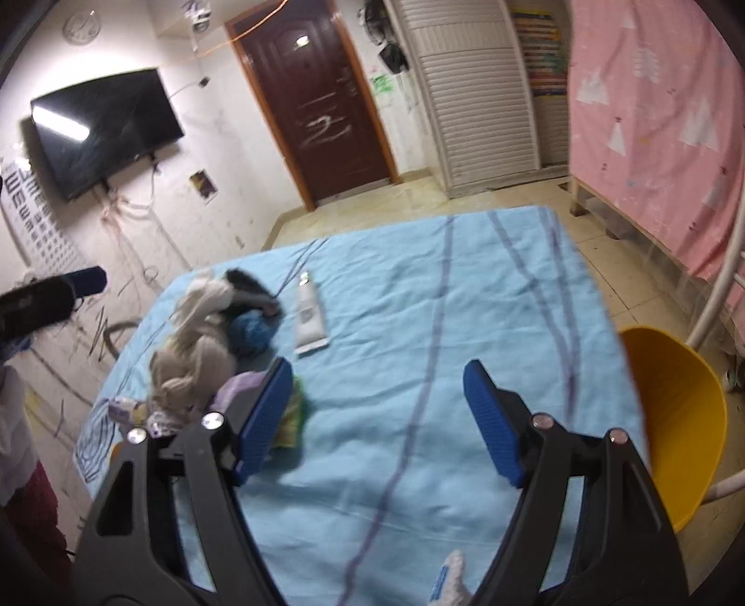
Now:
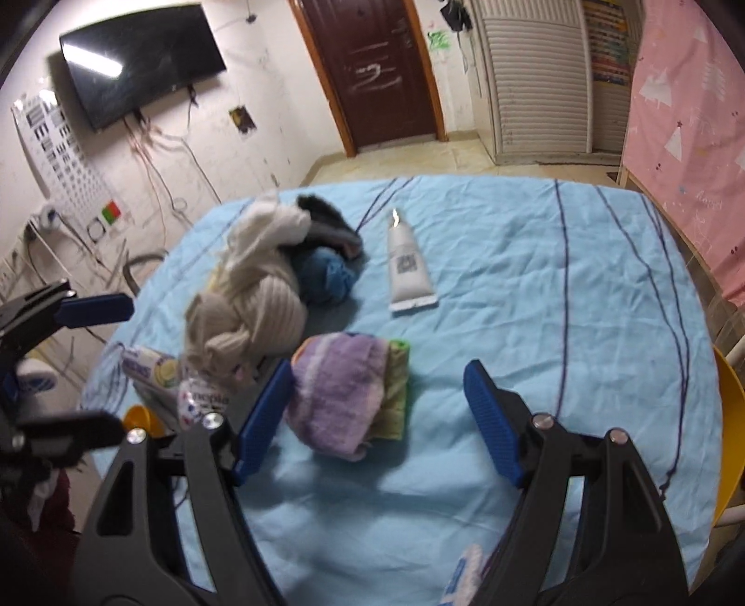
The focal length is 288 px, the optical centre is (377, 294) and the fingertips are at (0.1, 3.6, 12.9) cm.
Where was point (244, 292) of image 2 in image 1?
[188, 349]
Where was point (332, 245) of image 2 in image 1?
[257, 307]
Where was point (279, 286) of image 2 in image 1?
[210, 343]
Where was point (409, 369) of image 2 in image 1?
[303, 396]
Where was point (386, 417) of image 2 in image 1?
[282, 431]
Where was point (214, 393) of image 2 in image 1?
[172, 422]
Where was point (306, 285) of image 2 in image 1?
[233, 340]
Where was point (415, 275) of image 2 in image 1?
[312, 324]
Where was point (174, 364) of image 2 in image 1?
[145, 405]
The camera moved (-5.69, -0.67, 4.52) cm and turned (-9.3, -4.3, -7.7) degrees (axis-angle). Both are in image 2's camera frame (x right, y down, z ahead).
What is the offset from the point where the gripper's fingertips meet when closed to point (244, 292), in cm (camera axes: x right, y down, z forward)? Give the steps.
Match in image 1: (188, 349)
Lens distortion: too large to triangulate
Estimated depth ≈ 14.6 cm
Right of the camera ≈ -7.3 cm
Down from the camera ≈ -0.1 cm
From the fingertips = (right, down, depth) − fingertips = (-7.3, -0.1, 14.6) − (0.1, 3.6, 12.9) = (-7.4, -3.7, 1.7) cm
Is that point where the fingertips would close? no
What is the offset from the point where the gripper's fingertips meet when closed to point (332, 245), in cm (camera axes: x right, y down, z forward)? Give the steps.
Match in image 1: (257, 307)
Lens distortion: too large to triangulate
Estimated depth ≈ 19.8 cm
Right of the camera = (x − centre x) × depth / focal length = (332 − 377) × 19.8 / 288 = -3.1 cm
Down from the camera = (y − centre y) × depth / focal length = (245 − 294) × 19.8 / 288 = -3.4 cm
From the fingertips = (right, down, depth) − fingertips = (-3.1, -3.4, 19.8) − (0.1, 3.6, 12.9) = (-3.2, -7.0, 6.9) cm
Is that point where the fingertips would close? no
